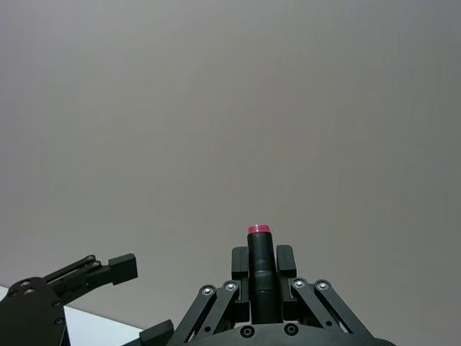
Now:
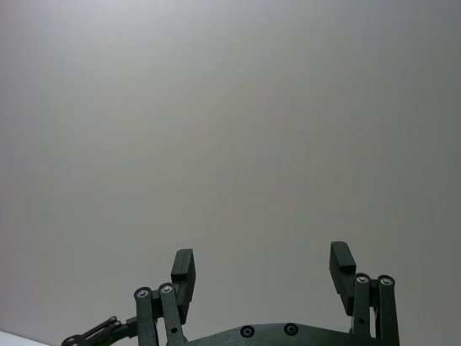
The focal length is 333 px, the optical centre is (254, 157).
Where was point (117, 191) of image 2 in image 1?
[104, 112]
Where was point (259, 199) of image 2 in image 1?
[289, 117]
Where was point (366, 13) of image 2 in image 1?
out of view
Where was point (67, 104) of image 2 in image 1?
[40, 2]
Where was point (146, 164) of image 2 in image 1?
[140, 76]
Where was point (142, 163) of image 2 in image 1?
[136, 75]
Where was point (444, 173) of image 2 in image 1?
out of view
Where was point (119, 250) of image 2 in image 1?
[106, 186]
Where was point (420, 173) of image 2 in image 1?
out of view
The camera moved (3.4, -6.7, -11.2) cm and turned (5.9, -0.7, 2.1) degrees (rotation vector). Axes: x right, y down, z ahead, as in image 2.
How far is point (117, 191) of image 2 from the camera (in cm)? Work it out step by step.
Match in image 1: (104, 112)
Lens distortion: small
Without the rotation = (104, 112) rotated by (-5.9, 0.7, -2.1) degrees = (109, 152)
Shift in y = 152 - 191 = -39 px
Pixels from centre = 152 - 157 = -5 px
Depth = (focal length * move down - pixels from centre * move ahead) / shift = (333 * (-6.7) - (-5) * (-11.2)) / (-39) = (-2231.1 - 56) / (-39) = -2287.1 / (-39) = 58.6 cm
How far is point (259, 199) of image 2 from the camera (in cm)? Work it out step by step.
Match in image 1: (289, 117)
Lens distortion: small
Without the rotation = (289, 117) rotated by (-5.9, 0.7, -2.1) degrees = (292, 150)
Shift in y = 150 - 199 = -49 px
Pixels from centre = 150 - 157 = -7 px
Depth = (focal length * move down - pixels from centre * move ahead) / shift = (333 * (-6.7) - (-7) * (-11.2)) / (-49) = (-2231.1 - 78.4) / (-49) = -2309.5 / (-49) = 47.1 cm
